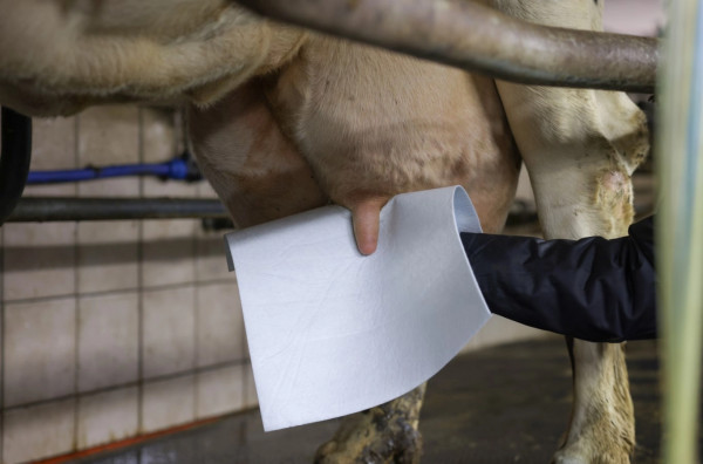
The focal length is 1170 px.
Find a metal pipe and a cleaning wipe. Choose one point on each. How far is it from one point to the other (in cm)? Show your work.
Metal pipe: pixel (113, 209), depth ≈ 192.1 cm
Cleaning wipe: pixel (354, 304), depth ≈ 141.4 cm
Difference in the image plane ≈ 41.3 cm
Depth difference = 192.1 - 141.4 = 50.7 cm
Distance = √(difference in the image plane² + depth difference²) = √(41.3² + 50.7²) = 65.4 cm
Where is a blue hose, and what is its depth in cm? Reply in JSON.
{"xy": [120, 171], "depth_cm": 231.6}
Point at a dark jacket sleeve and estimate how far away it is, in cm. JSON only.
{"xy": [570, 282], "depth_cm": 122.3}
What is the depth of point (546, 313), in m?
1.244
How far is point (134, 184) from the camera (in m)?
2.406
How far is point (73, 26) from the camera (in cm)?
112.7
